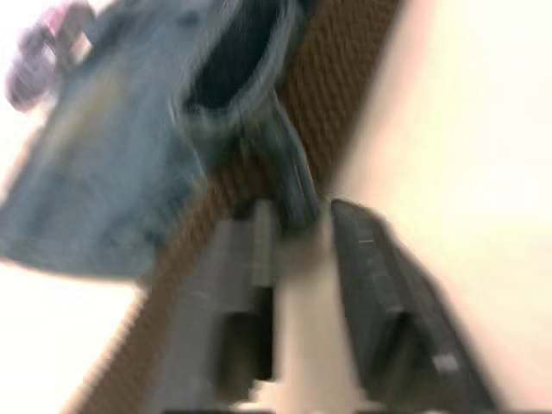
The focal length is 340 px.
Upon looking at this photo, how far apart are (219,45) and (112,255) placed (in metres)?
0.124

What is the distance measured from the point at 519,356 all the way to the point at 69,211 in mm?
231

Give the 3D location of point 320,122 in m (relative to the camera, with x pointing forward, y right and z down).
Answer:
(0.105, 0.014, -0.026)

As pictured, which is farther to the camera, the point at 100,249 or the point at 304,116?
the point at 100,249

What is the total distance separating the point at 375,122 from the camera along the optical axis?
12.9 centimetres

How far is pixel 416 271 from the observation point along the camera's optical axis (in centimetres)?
6.6

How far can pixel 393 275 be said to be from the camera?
65mm

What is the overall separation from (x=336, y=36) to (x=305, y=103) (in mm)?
27

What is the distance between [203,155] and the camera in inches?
3.52

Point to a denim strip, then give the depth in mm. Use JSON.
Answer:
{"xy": [290, 177], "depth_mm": 97}

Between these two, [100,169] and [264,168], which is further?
[100,169]

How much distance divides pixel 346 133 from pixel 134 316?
0.295 ft

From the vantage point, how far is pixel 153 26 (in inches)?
10.30

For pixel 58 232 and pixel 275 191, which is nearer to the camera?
pixel 275 191

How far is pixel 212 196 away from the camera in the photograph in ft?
0.318

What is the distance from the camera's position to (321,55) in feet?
0.341

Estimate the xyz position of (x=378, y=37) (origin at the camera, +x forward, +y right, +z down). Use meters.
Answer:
(0.121, 0.037, -0.060)

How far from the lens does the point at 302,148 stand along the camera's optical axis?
0.314 feet
